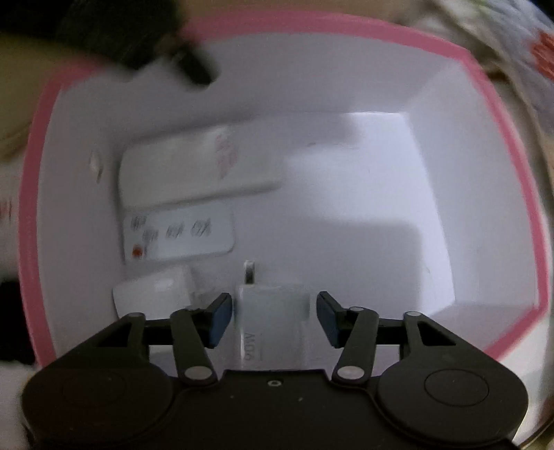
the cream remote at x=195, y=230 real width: 38 millimetres
